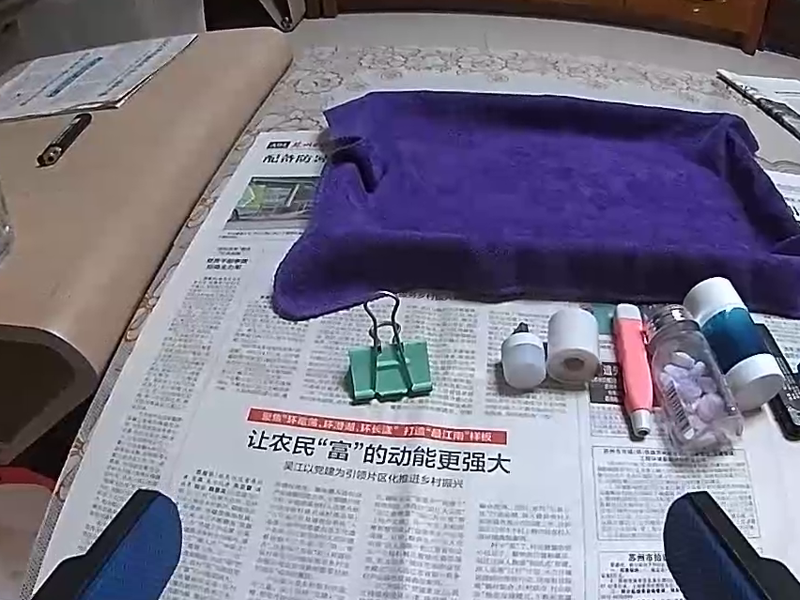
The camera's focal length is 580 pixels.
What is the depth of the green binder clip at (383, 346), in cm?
30.2
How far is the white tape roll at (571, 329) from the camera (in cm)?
31.2
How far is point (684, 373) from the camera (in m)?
0.28
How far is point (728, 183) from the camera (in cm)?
43.5
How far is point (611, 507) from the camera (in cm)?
25.6
